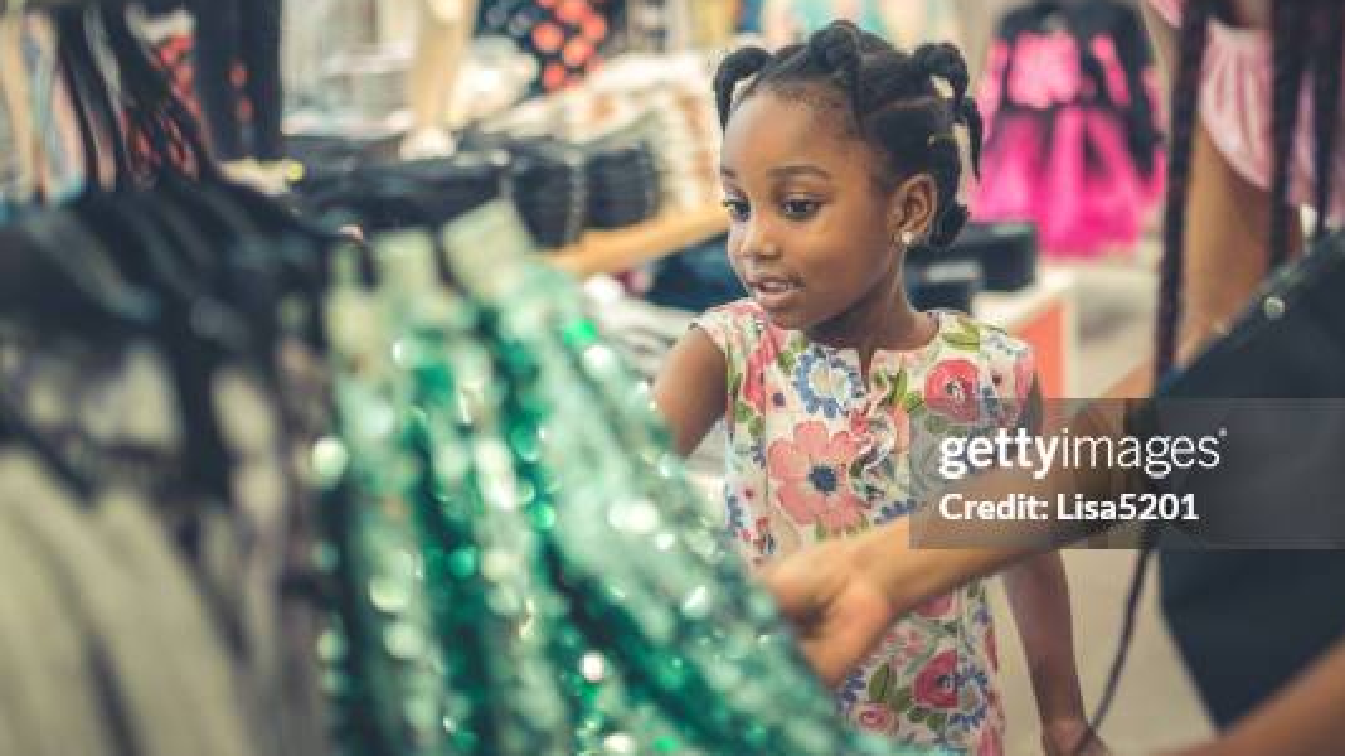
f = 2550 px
> Straight-line distance, the floral print dress seen at (867, 482) to the young girl seen at (862, 366)? Answer in a sentence.
The actual distance between the floral print dress seen at (867, 482) and the young girl seen at (862, 366) is close to 0.11 m.
> Can you tell if the point at (386, 437) is more than 1 m away from the camera?
Yep.
> Can you tell how far the young girl is from the camera? Answer in a sentence.
The camera is separated from the young girl by 2.12 m.
